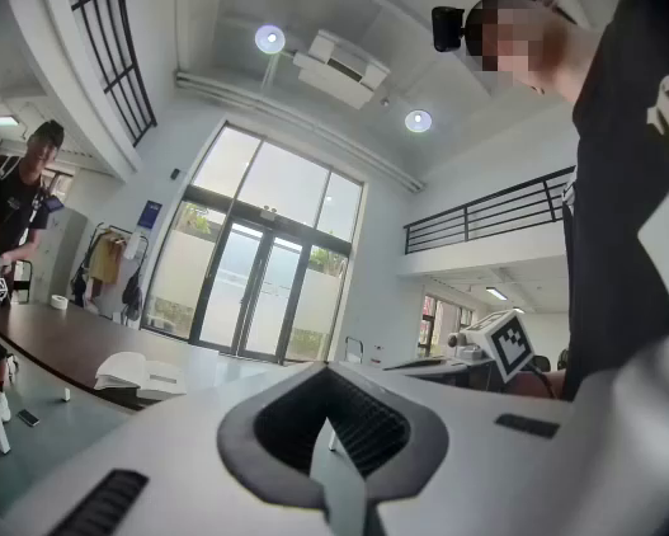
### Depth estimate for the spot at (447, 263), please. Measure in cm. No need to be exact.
315 centimeters

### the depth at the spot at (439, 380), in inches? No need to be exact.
7 inches

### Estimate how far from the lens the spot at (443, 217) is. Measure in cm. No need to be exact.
369 centimeters

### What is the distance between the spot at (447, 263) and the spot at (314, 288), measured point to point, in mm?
2518 millimeters

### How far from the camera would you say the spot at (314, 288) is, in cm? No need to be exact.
373 centimeters

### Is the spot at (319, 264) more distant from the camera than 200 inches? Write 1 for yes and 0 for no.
0

